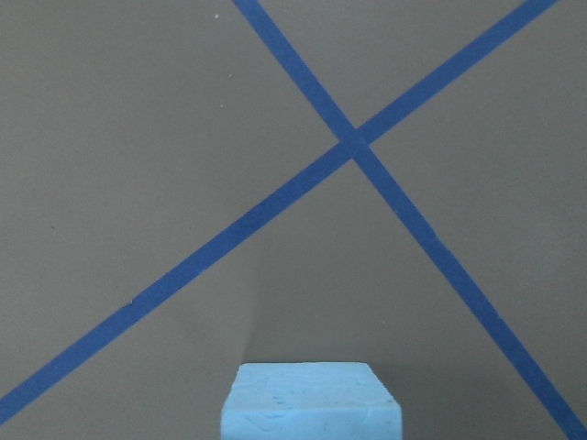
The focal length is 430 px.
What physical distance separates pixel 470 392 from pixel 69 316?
0.198m

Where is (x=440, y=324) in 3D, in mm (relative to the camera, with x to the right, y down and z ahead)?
(72, 50, 209)

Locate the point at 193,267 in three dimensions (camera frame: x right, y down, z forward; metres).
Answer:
(-0.048, 0.022, 0.206)

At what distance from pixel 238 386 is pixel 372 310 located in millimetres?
75

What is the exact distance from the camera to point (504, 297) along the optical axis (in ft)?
0.690

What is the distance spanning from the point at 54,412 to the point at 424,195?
0.206 metres

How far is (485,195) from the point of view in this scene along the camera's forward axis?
0.212 metres

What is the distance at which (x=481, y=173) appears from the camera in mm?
212

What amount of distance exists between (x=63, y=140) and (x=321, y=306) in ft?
0.487

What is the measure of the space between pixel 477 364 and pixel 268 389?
0.108 m

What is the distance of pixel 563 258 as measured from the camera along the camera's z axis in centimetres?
21.2

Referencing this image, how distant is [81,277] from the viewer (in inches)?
8.02

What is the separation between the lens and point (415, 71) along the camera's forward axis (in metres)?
0.213

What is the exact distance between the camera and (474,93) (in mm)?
213

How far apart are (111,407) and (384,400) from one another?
5.14 inches

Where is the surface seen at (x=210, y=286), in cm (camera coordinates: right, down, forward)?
(-4.0, 3.1, 20.5)

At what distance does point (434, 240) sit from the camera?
0.210 meters

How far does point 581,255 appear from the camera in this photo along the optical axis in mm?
212
